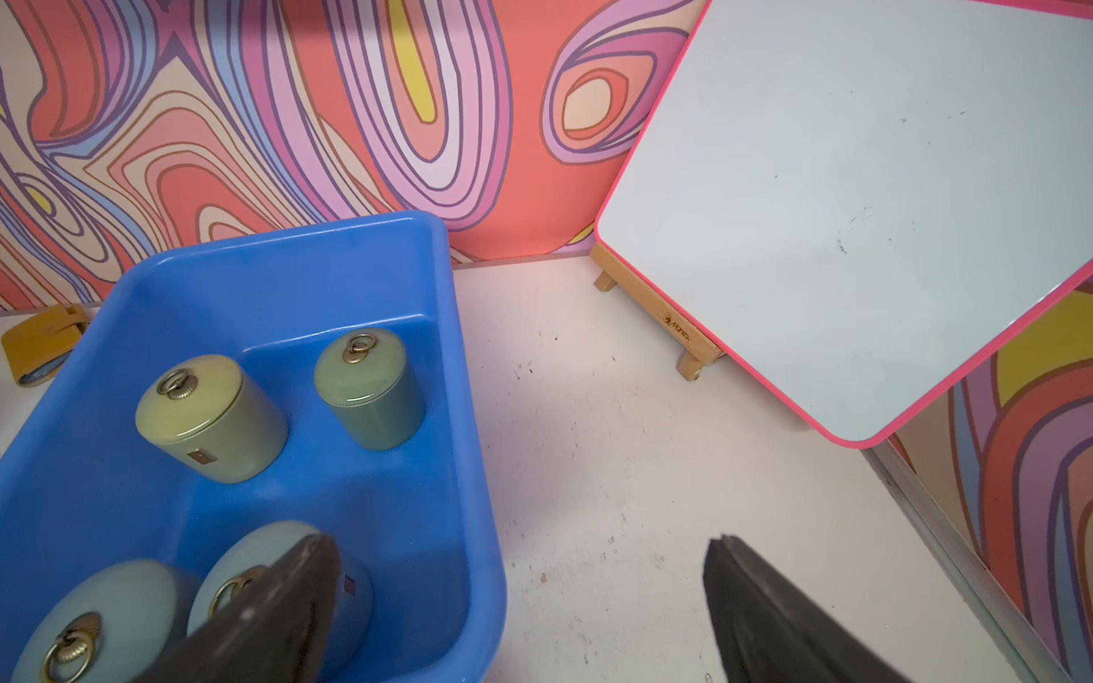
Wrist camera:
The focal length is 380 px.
Measured from the camera, the wooden stand is 39 cm away.
The estimated depth of the green canister at (366, 382) from the camera is 32 cm.
From where the picture was taken, the tea canister at (210, 418) is about 31 cm away.
